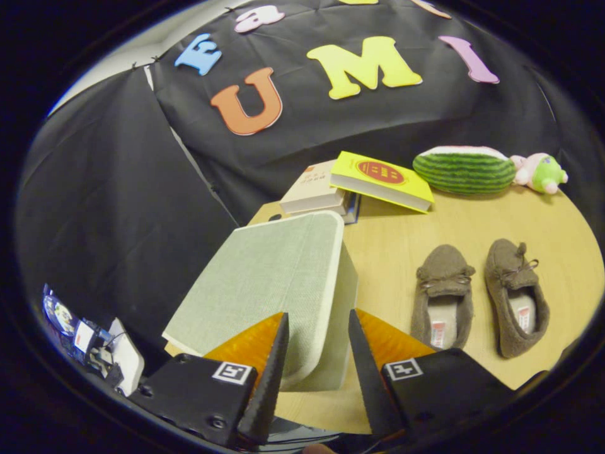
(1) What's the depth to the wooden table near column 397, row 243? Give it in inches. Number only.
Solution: 16.3
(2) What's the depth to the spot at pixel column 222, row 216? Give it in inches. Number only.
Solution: 43.2
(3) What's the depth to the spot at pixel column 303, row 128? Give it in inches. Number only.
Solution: 28.1
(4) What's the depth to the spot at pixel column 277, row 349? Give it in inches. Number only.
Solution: 3.5
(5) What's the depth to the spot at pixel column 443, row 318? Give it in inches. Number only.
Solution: 8.7
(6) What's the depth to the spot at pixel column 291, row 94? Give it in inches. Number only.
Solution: 24.8
